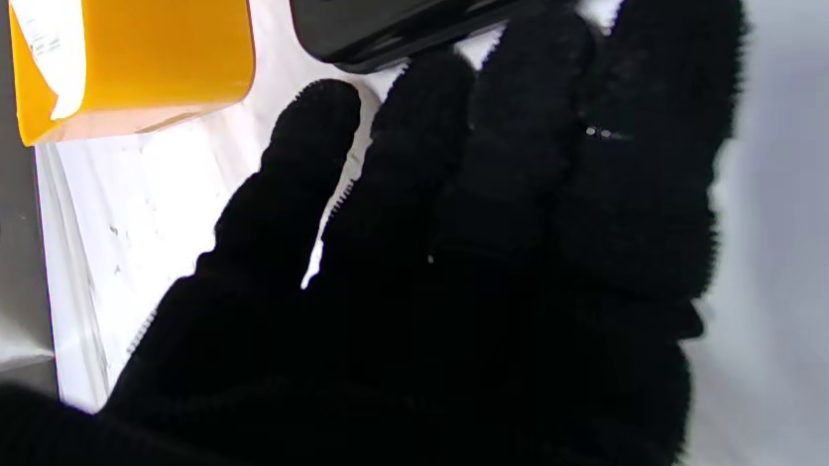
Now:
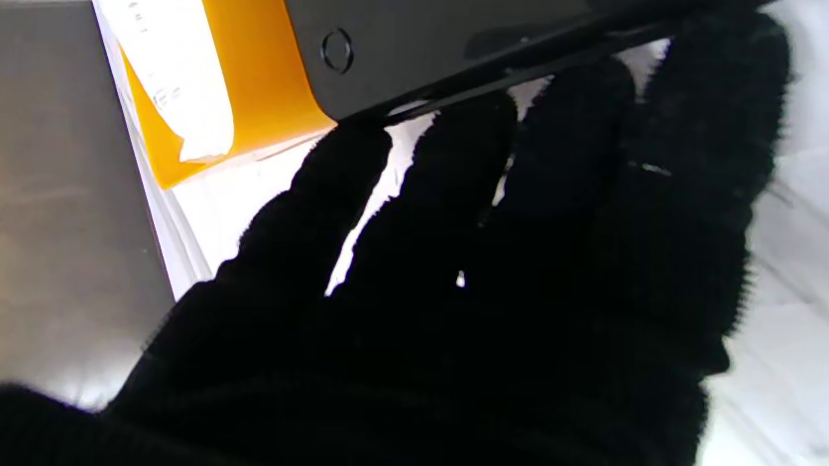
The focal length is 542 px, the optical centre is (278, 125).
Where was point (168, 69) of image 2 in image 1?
[49, 18]
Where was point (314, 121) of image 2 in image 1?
[179, 93]
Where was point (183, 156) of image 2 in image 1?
[55, 114]
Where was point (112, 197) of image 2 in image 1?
out of view
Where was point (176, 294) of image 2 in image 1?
[48, 266]
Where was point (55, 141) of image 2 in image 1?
out of view
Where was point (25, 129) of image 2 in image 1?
out of view
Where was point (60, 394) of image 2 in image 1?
out of view
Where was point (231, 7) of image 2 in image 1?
out of view
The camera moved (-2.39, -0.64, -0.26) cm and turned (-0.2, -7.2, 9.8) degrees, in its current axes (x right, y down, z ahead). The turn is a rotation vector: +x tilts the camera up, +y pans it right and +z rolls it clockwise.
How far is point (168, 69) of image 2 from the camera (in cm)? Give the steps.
Same point in image 1: (49, 18)
Lens distortion: small
Corrected for the turn = (49, 18) rotated by (0.2, 7.2, -9.8) degrees = (111, 54)
Disparity in x = 111 - 168 = -57 px
Pixels from centre = 111 - 278 = -167 px
Depth = (focal length × move right - pixels from centre × move ahead) / disparity = (542 × (-2.39) - (-167) × (-0.26)) / (-57) = (-1295.38 - 43.42) / (-57) = -1338.8 / (-57) = 23.5 cm
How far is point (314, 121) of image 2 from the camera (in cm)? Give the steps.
Same point in image 1: (179, 93)
Lens distortion: small
Corrected for the turn = (179, 93) rotated by (0.2, 7.2, -9.8) degrees = (244, 103)
Disparity in x = 244 - 314 = -70 px
Pixels from centre = 244 - 278 = -34 px
Depth = (focal length × move right - pixels from centre × move ahead) / disparity = (542 × (-2.39) - (-34) × (-0.26)) / (-70) = (-1295.38 - 8.84) / (-70) = -1304.22 / (-70) = 18.6 cm
